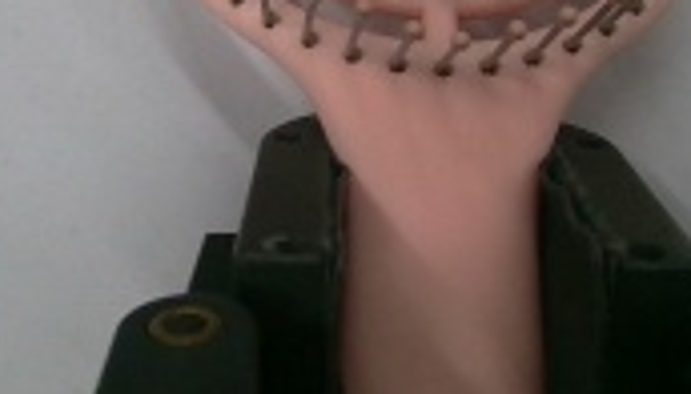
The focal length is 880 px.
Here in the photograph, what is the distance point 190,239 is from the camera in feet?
0.36

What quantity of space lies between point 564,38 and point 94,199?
61mm

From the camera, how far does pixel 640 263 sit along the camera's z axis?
69mm

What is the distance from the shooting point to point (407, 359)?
8.2 centimetres

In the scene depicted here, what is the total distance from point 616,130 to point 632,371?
0.153 ft

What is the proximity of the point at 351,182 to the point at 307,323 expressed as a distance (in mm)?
17

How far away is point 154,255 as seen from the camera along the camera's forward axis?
0.359 feet

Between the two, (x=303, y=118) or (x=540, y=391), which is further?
(x=303, y=118)

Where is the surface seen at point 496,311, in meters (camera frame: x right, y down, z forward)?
(0.014, 0.010, 0.082)

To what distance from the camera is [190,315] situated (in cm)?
6.9

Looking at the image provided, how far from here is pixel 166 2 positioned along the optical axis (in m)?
0.11

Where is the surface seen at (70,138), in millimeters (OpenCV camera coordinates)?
(-35, -7, 110)

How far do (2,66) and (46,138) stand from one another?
0.036 ft

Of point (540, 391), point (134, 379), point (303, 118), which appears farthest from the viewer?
point (303, 118)

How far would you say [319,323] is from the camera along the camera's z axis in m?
0.07

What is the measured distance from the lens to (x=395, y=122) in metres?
0.08

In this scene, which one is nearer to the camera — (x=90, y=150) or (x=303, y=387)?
(x=303, y=387)

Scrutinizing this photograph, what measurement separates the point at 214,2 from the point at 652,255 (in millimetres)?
46

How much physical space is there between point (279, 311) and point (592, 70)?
0.04 metres

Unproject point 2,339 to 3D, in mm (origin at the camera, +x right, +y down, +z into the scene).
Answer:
(-42, 17, 109)

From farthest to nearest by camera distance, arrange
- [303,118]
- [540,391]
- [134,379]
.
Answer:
[303,118] → [540,391] → [134,379]

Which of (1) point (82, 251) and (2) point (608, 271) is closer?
(2) point (608, 271)

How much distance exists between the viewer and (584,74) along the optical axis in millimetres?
85
